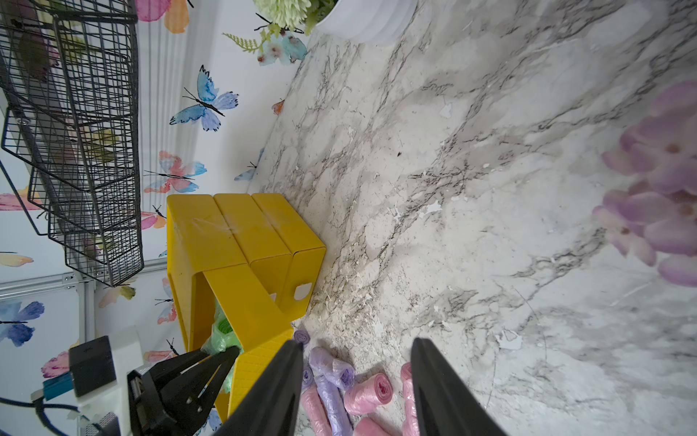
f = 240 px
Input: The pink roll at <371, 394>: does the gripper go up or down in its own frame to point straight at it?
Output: down
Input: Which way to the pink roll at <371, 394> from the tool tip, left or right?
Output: right
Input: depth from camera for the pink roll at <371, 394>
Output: 0.367 m
